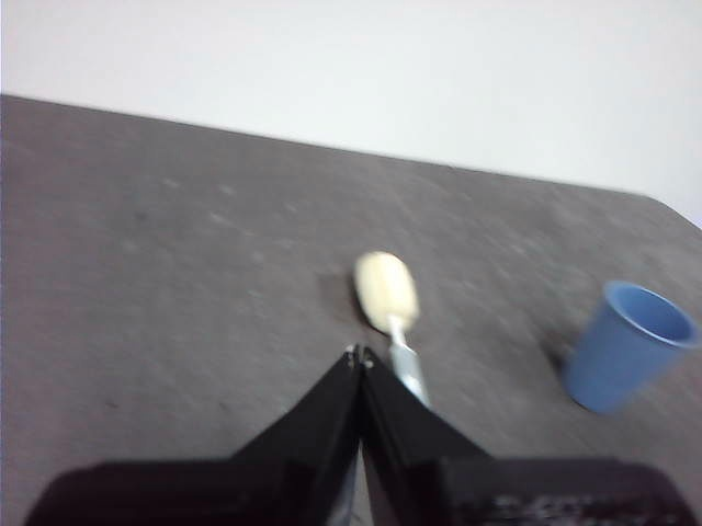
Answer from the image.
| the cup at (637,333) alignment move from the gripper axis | 23 centimetres to the right and 13 centimetres down |
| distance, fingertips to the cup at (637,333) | 36 centimetres |
